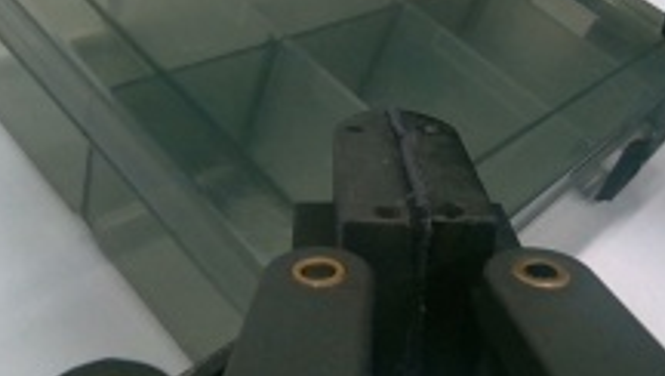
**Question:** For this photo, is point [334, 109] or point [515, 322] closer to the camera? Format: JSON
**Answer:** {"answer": "point [515, 322]"}

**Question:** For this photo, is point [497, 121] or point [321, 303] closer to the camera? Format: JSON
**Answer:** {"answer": "point [321, 303]"}

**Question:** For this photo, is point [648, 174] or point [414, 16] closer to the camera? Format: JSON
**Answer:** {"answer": "point [414, 16]"}

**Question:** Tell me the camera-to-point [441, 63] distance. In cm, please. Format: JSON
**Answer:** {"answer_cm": 18.2}

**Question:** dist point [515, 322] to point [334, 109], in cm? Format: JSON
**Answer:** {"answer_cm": 9.2}

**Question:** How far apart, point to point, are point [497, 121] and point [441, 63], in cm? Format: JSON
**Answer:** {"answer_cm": 2.3}

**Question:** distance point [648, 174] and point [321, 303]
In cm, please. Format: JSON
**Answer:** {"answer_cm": 21.2}

